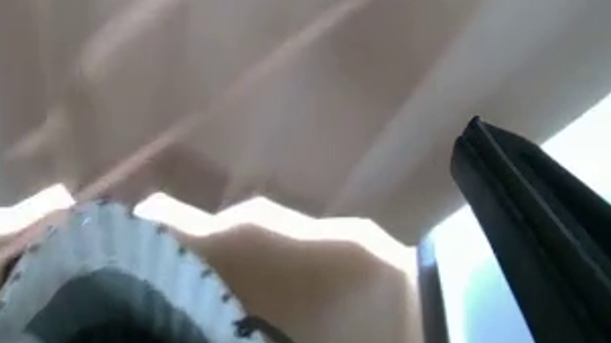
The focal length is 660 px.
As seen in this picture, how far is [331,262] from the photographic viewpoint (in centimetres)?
115.2

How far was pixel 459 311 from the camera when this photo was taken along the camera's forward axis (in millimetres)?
1092

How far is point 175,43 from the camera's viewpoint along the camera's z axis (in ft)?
2.36

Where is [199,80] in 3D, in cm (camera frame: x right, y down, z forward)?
(-12.9, -11.2, 80.0)

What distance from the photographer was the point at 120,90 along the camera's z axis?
0.79m

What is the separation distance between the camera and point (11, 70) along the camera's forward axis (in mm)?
704

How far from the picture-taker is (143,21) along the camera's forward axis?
67.3 centimetres

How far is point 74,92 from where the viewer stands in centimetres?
77.6

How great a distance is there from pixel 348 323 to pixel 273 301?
0.13m

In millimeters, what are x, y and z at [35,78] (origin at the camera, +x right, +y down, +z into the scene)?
(-316, -111, 732)

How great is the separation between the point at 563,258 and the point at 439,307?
3.339ft

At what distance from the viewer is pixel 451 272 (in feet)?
3.71

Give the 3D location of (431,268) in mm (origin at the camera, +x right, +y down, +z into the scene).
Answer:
(206, 165, 1176)

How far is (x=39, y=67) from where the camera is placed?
2.351 feet
